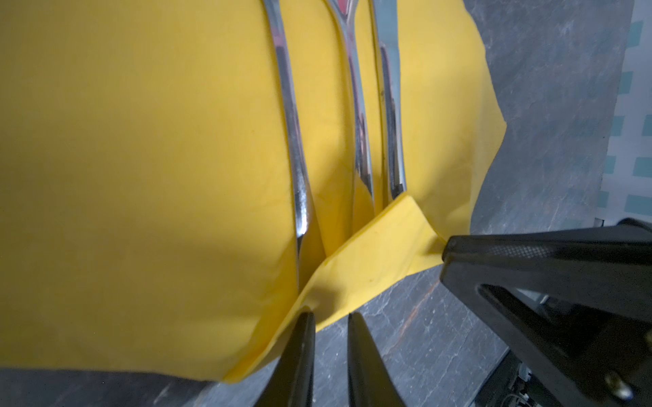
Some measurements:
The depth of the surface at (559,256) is 9.8 cm.
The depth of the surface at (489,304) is 10.1 cm.
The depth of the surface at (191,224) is 7.3 cm.
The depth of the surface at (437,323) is 16.8 cm.
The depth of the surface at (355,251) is 9.7 cm.
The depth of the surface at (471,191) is 15.4 cm.
